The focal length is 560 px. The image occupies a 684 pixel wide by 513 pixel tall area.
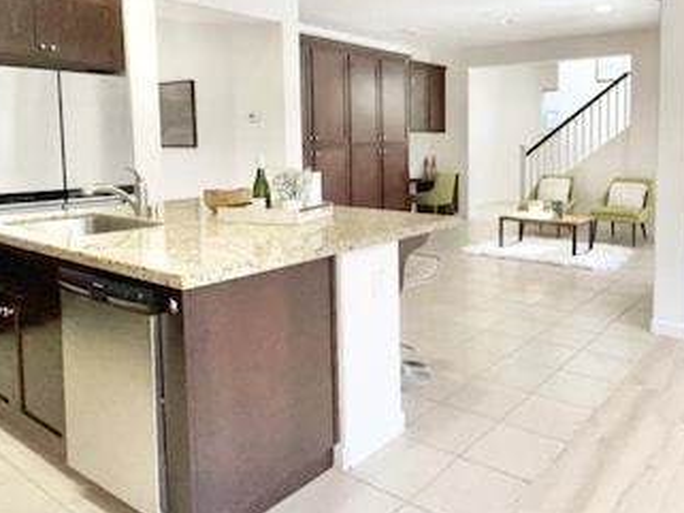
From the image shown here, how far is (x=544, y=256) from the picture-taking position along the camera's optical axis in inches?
222

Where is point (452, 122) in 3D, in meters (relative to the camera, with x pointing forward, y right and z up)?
(8.63, 1.79, 2.16)

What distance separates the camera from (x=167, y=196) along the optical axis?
582 cm

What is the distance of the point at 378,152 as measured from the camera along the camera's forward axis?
6795 mm

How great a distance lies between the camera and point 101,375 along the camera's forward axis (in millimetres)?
2179

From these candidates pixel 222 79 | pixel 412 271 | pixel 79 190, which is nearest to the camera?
pixel 412 271

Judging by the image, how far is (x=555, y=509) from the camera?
6.47ft

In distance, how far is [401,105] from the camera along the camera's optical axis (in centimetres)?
703

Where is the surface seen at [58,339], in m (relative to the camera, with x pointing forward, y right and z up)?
(2.42, -0.99, -0.27)

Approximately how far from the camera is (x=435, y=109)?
8529 millimetres

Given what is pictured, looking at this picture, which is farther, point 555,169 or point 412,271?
point 555,169

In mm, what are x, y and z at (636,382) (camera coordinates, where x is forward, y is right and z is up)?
(2811, 1561, -672)

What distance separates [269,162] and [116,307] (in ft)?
11.9

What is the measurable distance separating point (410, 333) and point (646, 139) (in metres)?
4.94

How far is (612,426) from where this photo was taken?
2428mm

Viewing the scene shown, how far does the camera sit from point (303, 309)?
2154mm

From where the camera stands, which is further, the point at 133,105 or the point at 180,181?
the point at 180,181

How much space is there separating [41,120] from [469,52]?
606cm

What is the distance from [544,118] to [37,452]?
948 cm

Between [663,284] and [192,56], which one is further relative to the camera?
[192,56]

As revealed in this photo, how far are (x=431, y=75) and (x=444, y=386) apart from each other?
6499 millimetres

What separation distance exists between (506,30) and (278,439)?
6.22 meters

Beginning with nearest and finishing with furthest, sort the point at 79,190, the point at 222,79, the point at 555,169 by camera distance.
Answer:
1. the point at 79,190
2. the point at 222,79
3. the point at 555,169
